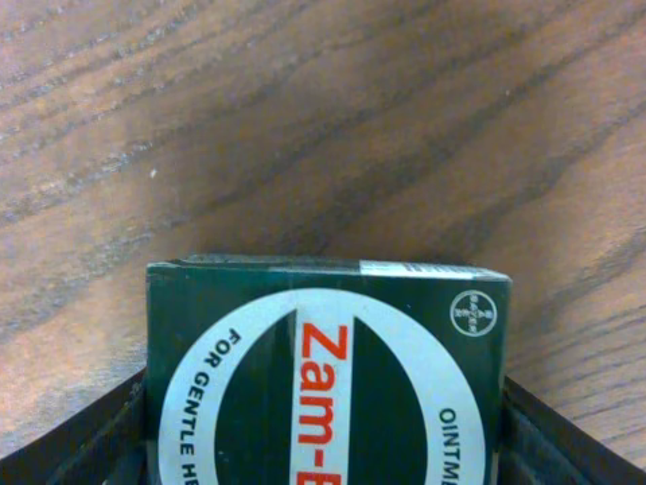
1. Camera distance of point x=42, y=150? [millimetres] Digits only.
105
2. What's the 3D distance point x=42, y=150 to point x=516, y=55? [millimetres] Digits only.
114
3. Please tell me the depth of point x=98, y=426 as seen from the camera. [millimetres] Digits only.
68
4. what depth is point x=435, y=251 at
[millimetres] Digits only.
101
5. What depth would a depth sensor at the camera report for point x=516, y=55? [millimetres] Digits only.
99
6. the depth at point x=137, y=58? [millimetres] Digits only.
103
